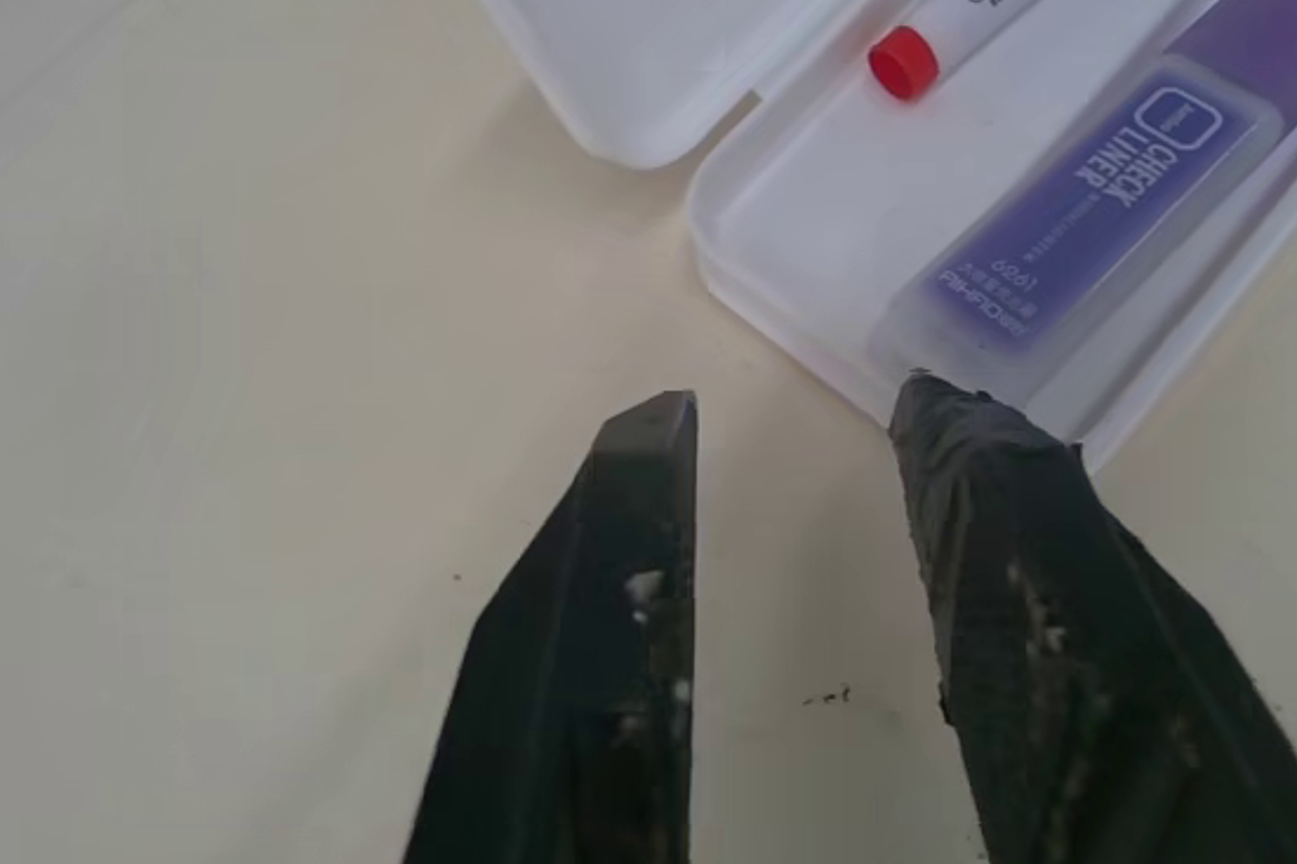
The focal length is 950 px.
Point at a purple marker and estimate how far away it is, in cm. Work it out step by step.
Pixel: (1011, 300)
Edges: (1086, 133), (1188, 237)
Size in pixels = √((1188 − 1086)² + (237 − 133)²) = 146 px
Real size ≈ 2.5 cm
Depth = focal length × real size ÷ size in pixels = 950 × 2.5 ÷ 146 = 16.3 cm
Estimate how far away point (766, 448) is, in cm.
17.4
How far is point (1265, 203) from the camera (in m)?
0.172
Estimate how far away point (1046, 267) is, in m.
0.153
